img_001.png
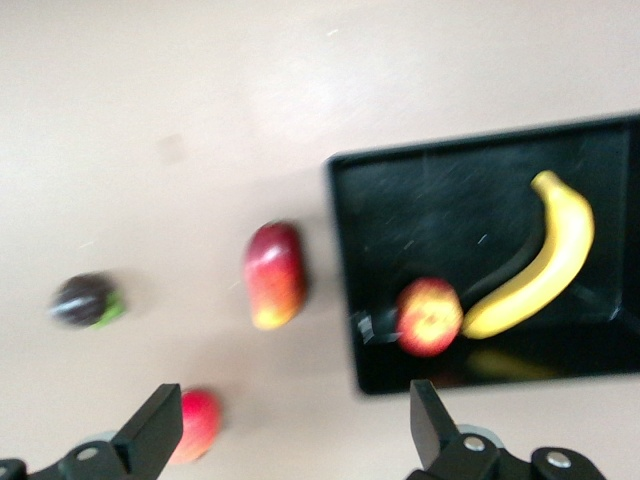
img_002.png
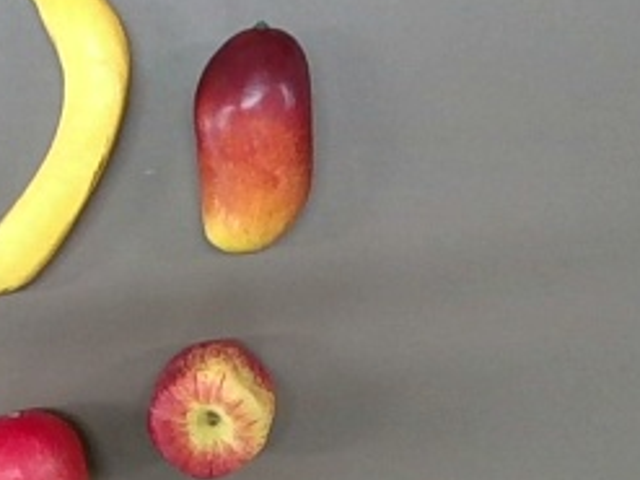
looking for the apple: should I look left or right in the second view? left
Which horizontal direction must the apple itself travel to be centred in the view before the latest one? left
